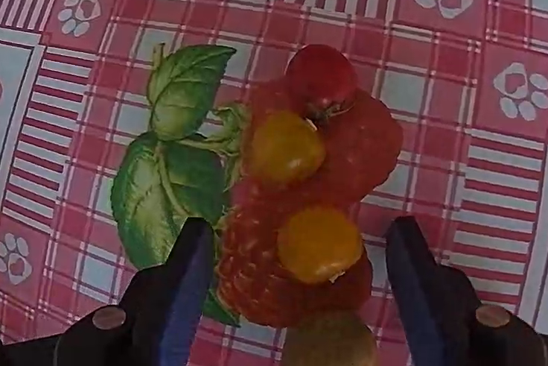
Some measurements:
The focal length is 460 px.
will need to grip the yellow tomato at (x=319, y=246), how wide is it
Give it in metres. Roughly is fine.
~0.02 m
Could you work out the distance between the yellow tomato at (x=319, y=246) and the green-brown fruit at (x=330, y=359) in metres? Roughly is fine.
~0.03 m
